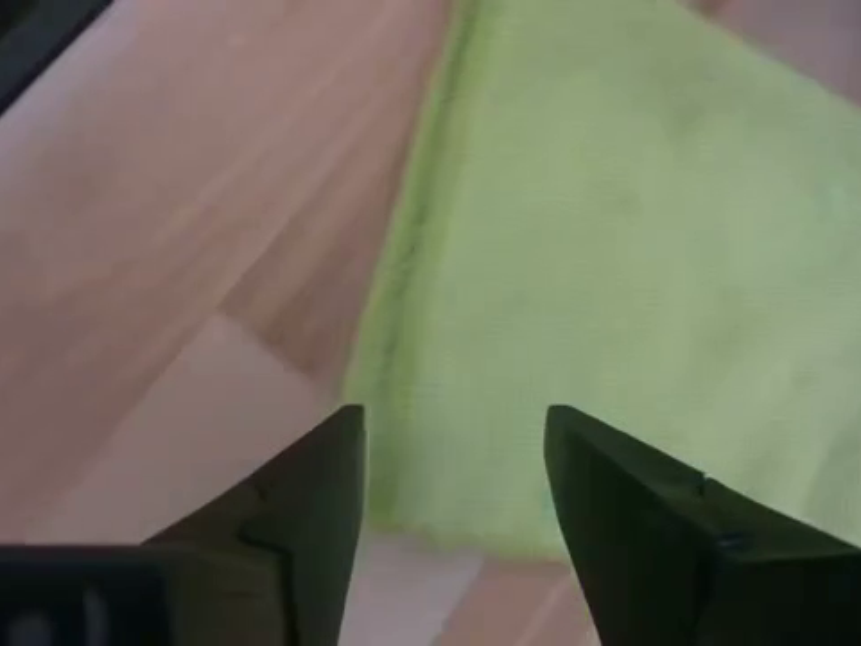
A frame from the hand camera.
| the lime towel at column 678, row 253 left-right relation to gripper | right |
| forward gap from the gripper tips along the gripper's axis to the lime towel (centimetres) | 5.7 |
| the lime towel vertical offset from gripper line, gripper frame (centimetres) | up: 1.9 |
